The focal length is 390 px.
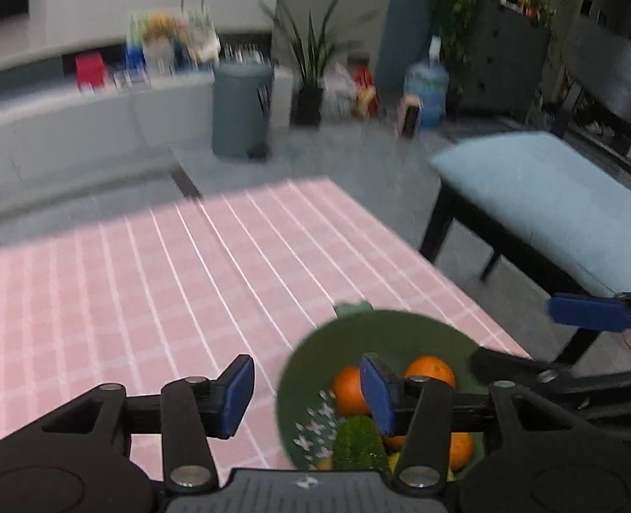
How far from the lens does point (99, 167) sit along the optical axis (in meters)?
1.455

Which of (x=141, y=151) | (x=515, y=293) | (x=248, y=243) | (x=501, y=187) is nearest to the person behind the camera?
(x=248, y=243)

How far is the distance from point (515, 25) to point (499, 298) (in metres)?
2.339

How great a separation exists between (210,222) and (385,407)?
0.480 metres

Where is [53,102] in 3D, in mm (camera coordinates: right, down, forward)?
(-1063, -639, 1236)

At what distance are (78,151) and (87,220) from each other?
1.380 feet

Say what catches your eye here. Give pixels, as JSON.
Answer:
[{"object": "oranges", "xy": [429, 373]}]

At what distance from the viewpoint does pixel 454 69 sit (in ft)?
7.579

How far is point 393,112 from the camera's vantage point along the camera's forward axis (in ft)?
8.067

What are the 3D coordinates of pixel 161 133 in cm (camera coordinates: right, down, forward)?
(-67.1, -54.1, 155.6)

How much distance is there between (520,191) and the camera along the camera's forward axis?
0.557 meters

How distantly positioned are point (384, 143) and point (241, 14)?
39.89 inches

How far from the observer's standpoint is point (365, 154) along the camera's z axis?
1864 mm

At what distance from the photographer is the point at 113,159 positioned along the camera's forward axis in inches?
58.83

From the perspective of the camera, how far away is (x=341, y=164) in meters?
1.737

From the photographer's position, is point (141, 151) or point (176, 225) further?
point (141, 151)

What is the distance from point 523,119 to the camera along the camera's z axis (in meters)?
3.021

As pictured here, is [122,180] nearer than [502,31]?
Yes
